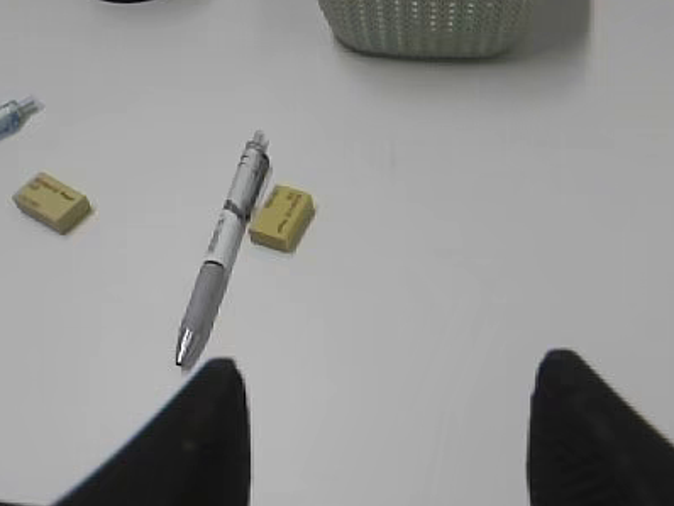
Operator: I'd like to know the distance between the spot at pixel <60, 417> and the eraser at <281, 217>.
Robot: 0.134 metres or so.
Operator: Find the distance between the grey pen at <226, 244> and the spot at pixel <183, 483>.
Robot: About 0.324 metres, straight-line.
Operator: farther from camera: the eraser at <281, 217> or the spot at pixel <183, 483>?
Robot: The eraser at <281, 217> is deeper.
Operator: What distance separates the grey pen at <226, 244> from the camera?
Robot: 0.409 metres or so.
